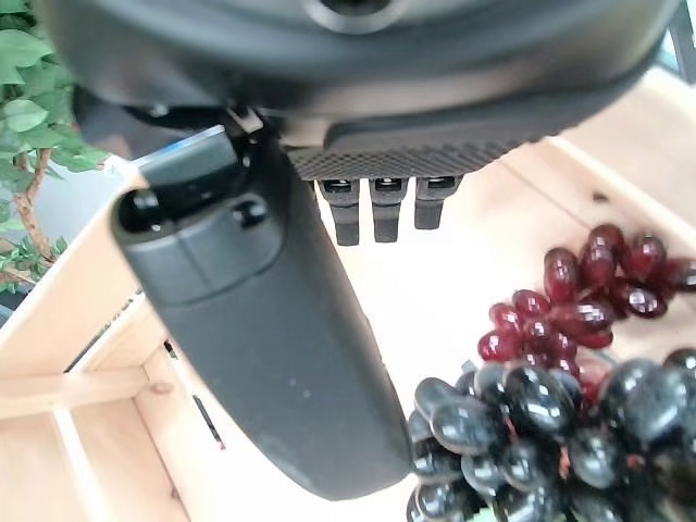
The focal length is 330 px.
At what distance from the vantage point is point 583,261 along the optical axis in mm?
168

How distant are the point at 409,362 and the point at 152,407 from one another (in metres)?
0.234

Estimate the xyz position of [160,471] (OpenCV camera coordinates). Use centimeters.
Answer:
(-15.9, 17.2, 28.1)

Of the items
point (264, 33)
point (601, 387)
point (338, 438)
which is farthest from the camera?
point (601, 387)

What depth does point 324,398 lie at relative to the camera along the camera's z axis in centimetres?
7.5

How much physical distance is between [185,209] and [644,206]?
6.84 inches

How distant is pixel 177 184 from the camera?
5.5 cm

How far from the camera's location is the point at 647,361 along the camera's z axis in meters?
0.115

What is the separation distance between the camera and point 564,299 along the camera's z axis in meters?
0.170

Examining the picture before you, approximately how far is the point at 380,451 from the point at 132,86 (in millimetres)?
103

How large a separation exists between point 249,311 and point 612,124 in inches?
6.24

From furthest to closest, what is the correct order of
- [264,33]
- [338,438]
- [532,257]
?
[532,257] → [338,438] → [264,33]

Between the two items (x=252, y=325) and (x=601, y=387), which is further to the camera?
(x=601, y=387)

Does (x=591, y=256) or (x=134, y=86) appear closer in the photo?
(x=134, y=86)

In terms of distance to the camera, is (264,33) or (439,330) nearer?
(264,33)

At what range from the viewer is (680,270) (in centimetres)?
14.1

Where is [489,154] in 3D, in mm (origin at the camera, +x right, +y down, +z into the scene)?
(29, -24, 66)

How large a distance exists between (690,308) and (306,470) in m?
0.185

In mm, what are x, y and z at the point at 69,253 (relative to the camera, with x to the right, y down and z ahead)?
(-161, -10, 190)

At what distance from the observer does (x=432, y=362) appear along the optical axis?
0.217 metres

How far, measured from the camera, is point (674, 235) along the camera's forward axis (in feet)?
0.449

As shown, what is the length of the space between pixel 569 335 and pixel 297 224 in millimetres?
161

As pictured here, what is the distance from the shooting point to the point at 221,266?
5.6cm
